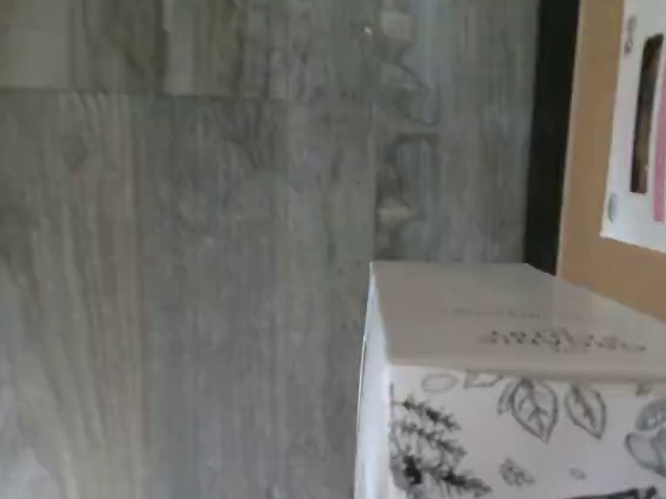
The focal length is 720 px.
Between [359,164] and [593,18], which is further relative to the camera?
[359,164]

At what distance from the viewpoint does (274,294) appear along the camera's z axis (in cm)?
44.6

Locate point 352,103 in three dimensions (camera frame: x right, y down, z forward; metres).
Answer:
(0.011, -0.088, 0.433)

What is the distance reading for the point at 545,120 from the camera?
431 millimetres

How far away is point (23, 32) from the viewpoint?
415 millimetres

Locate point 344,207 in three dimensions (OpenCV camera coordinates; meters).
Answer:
(0.007, -0.026, 0.442)

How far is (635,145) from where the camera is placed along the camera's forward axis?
1.125 ft

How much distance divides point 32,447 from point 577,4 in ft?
1.37

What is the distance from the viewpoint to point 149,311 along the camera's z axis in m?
0.44

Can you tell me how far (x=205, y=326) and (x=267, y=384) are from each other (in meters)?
0.05

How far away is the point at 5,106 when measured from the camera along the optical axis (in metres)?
0.42

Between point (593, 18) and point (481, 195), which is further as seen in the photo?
point (481, 195)

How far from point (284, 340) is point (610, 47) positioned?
24.8 centimetres

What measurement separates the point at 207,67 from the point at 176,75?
1.8cm

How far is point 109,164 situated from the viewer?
16.86 inches

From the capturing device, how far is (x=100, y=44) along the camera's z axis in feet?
1.38

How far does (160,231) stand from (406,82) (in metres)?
0.17

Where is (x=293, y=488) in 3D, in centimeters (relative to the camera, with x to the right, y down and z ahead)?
(-2.6, 15.6, 46.5)

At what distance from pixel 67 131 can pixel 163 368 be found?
152 millimetres

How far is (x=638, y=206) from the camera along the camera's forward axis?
0.34m

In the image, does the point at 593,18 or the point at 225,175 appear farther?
the point at 225,175
